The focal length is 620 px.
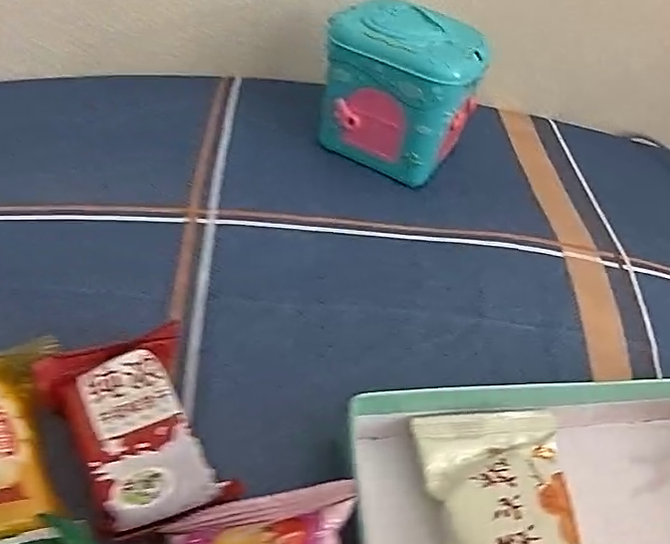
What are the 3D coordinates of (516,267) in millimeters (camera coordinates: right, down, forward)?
(99, -5, 327)

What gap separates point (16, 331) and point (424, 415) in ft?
0.60

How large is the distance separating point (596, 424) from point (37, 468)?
0.24m

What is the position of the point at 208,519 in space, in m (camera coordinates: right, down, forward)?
(-0.041, 0.082, 0.189)

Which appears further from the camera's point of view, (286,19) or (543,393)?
(286,19)

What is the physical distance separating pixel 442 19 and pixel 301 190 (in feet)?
0.45

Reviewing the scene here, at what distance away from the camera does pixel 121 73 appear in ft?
1.36

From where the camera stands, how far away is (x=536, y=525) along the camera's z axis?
208 mm

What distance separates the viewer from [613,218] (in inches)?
15.00

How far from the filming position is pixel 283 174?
0.35 metres

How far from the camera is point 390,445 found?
23.5 cm

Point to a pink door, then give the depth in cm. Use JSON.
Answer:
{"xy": [373, 126], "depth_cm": 34.9}

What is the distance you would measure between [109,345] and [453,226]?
0.20m

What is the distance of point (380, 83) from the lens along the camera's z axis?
1.073 feet

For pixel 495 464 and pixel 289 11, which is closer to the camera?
pixel 495 464

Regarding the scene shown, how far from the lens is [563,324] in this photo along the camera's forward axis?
1.001 feet

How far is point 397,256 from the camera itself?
1.041 ft

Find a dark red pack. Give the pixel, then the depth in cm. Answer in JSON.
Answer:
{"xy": [139, 429], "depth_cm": 20.7}

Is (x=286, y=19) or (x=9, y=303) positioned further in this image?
(x=286, y=19)
